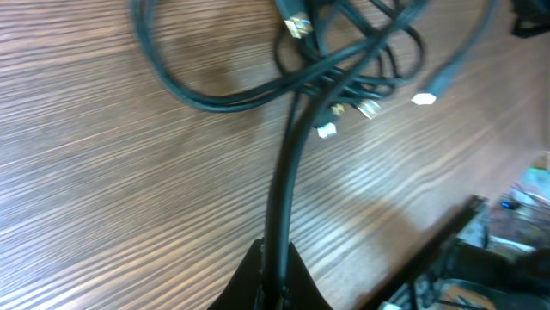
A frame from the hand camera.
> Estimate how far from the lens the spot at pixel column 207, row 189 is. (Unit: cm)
22.3 centimeters
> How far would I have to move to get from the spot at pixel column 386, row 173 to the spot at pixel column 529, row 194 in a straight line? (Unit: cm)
224.2 centimeters
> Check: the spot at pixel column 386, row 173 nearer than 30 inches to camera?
yes
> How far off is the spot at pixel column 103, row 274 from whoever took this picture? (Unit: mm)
190 millimeters
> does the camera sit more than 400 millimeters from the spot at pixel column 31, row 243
no
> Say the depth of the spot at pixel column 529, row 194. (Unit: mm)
1893 millimeters
